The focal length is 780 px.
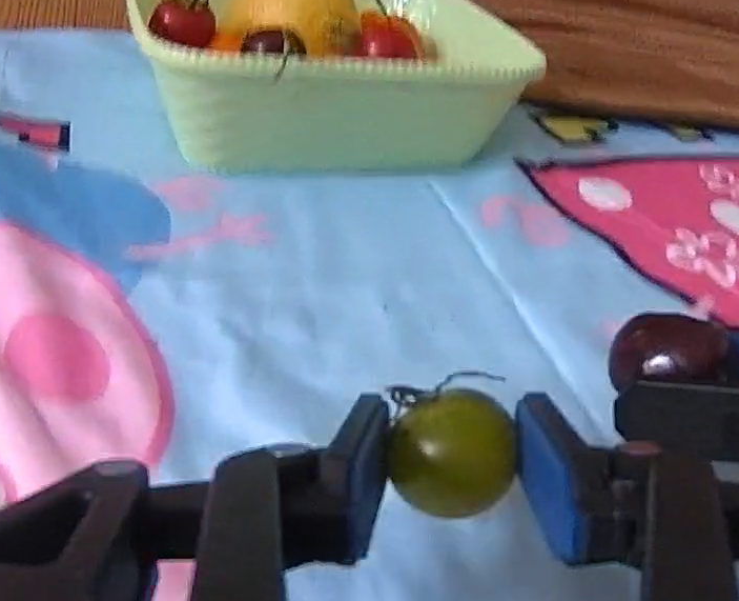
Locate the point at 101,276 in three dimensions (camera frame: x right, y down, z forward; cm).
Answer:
(-8.5, -0.6, 23.8)

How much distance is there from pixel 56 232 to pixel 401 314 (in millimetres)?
119

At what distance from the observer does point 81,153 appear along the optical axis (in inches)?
11.63

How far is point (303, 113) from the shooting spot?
284 millimetres

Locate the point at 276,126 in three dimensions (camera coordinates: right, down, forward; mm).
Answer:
(-35, -64, 288)

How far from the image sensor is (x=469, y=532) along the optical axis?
18.8 cm

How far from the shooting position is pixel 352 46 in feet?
1.030

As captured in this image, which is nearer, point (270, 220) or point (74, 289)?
point (74, 289)

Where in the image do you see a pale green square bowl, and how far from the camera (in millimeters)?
[339,112], 288 millimeters

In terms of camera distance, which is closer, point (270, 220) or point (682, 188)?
point (270, 220)

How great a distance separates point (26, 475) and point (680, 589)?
0.512 feet

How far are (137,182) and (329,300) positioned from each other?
0.094 meters

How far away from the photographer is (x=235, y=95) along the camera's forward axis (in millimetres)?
270

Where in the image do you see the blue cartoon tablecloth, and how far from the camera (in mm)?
(339, 265), 265 mm

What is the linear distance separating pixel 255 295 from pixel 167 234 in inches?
1.70

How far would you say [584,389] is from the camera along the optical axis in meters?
0.235

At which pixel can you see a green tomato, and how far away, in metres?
(450, 455), 0.144 metres

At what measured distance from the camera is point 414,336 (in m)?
0.243

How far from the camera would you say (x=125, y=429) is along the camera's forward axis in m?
0.193

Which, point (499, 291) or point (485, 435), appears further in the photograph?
point (499, 291)
